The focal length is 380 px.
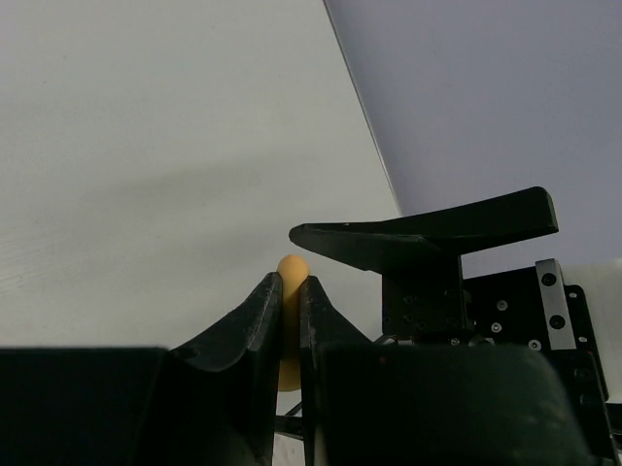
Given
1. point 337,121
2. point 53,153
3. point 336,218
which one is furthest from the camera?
point 337,121

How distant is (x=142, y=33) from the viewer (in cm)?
46.1

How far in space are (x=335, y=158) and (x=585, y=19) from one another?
0.388 metres

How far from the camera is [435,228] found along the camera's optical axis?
181mm

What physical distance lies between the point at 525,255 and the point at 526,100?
25.5cm

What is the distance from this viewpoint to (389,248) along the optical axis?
0.627 ft

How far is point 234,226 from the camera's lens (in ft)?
1.607

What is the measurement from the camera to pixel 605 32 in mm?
498

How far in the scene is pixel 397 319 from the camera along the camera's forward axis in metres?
0.217

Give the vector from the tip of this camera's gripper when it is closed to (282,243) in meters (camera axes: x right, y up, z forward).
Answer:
(-0.029, 0.011, 0.384)

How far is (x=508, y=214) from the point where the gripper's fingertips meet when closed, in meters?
0.107

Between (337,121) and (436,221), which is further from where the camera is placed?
(337,121)

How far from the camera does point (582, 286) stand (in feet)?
0.592

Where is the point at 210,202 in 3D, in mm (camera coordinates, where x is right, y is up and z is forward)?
(-121, 46, 476)

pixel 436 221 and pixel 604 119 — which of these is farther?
pixel 604 119

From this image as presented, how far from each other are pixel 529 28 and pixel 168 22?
1.683 ft

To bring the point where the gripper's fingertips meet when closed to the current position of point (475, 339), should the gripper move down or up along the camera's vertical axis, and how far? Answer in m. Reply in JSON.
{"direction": "down", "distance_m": 0.036}

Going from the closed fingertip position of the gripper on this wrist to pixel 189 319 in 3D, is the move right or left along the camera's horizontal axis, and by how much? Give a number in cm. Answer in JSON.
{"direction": "left", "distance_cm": 12.8}

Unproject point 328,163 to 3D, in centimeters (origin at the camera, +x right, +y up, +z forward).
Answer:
(3.4, 12.3, 62.4)

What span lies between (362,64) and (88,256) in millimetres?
626

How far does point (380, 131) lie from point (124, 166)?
1.643ft

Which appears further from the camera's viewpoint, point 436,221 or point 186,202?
point 186,202

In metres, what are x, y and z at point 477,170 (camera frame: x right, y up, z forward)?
(0.300, 0.121, 0.665)

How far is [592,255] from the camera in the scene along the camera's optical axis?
0.578 meters

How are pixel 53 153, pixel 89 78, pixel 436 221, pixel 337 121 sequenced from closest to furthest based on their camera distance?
1. pixel 436 221
2. pixel 53 153
3. pixel 89 78
4. pixel 337 121

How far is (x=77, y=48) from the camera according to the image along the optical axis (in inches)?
16.11

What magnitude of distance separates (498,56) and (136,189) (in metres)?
0.571
